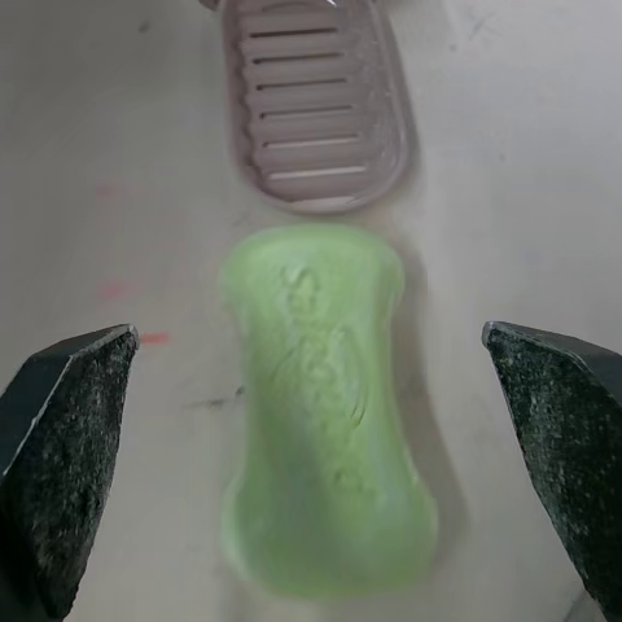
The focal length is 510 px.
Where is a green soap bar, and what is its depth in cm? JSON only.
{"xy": [329, 517], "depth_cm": 11.7}
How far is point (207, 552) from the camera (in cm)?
11.9
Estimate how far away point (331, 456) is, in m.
0.122
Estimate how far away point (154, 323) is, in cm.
14.3
